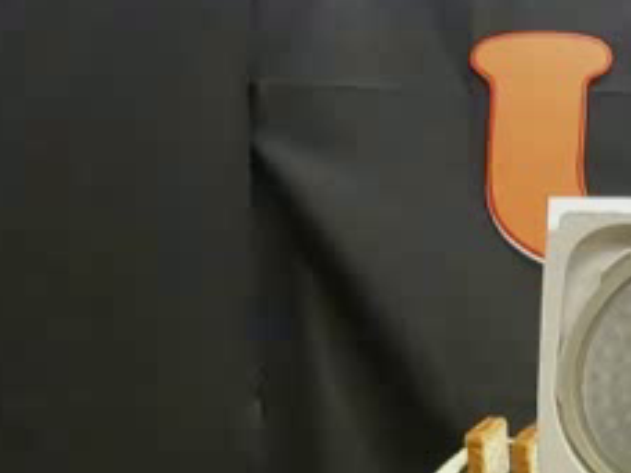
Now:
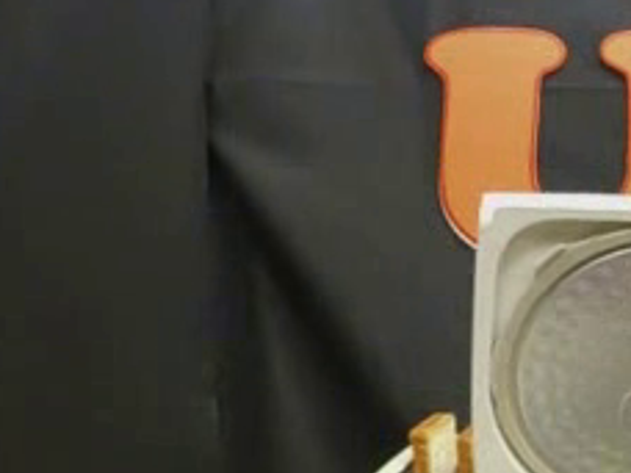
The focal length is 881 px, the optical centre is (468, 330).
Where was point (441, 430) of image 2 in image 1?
[494, 433]
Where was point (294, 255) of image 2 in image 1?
[340, 260]
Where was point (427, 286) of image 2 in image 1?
[475, 290]
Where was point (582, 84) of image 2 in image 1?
[629, 89]
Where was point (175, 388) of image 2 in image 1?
[221, 393]
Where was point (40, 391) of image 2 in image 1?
[86, 396]
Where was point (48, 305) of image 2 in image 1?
[95, 310]
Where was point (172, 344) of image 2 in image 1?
[218, 348]
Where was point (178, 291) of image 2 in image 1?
[224, 296]
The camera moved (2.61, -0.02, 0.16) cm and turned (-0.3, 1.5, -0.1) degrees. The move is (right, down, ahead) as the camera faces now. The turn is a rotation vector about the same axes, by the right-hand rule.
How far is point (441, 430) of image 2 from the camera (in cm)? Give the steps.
Same point in image 1: (494, 433)
Lens distortion: too large to triangulate
Estimated depth: about 70.7 cm
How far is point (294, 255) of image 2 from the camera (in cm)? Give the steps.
Same point in image 1: (340, 260)
Lens distortion: too large to triangulate
Estimated depth: about 95.9 cm
